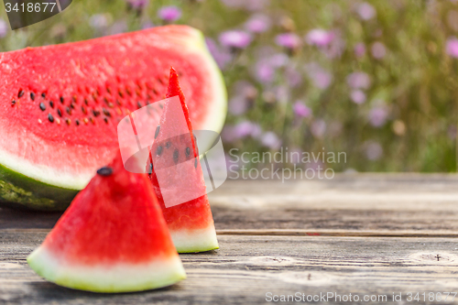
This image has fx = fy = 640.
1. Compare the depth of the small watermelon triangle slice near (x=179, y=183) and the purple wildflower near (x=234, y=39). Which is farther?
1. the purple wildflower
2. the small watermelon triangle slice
1.
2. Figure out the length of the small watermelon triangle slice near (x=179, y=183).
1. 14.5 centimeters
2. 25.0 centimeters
1.
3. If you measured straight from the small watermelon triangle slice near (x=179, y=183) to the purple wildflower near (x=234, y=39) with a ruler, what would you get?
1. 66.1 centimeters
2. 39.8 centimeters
2.
